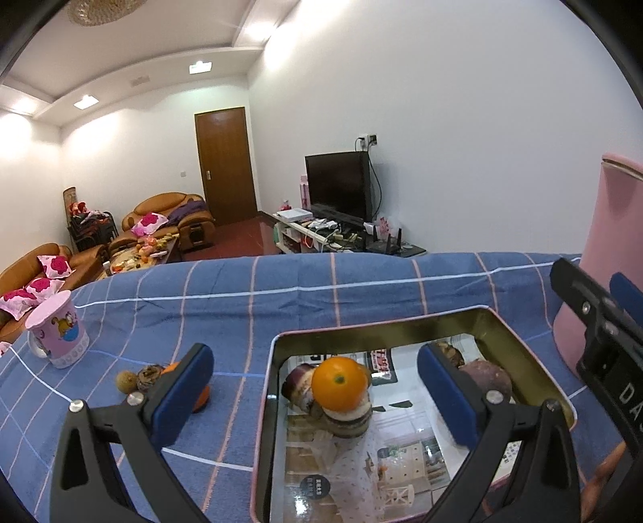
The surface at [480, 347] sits 20 cm from the camera.
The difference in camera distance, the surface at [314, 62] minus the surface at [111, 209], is -136 cm.
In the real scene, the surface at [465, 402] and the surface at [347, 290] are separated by 19 cm, point to point.
